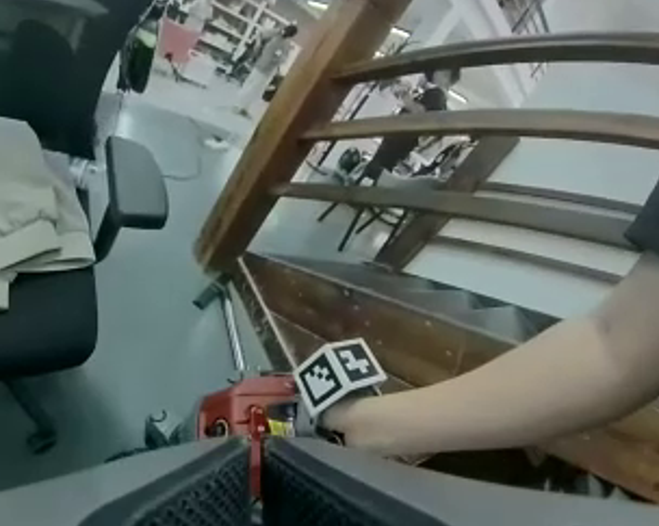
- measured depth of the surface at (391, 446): 0.336 metres
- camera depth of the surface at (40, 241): 0.378 metres
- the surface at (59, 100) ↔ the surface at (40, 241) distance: 0.315 metres
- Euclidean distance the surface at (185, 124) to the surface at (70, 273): 2.527 metres
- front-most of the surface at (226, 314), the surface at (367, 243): the surface at (226, 314)
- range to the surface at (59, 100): 0.468 metres
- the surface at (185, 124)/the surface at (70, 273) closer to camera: the surface at (70, 273)
